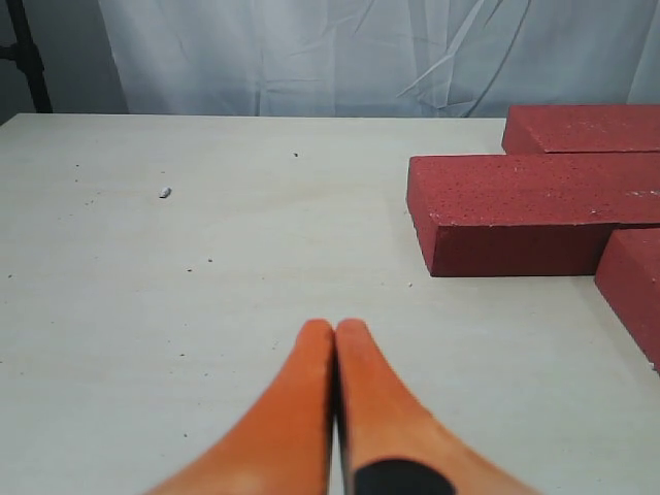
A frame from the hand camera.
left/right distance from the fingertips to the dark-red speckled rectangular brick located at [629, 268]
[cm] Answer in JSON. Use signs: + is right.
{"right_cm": 20.7}
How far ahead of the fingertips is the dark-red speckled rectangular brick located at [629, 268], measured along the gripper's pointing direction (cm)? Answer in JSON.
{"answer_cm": 22.1}
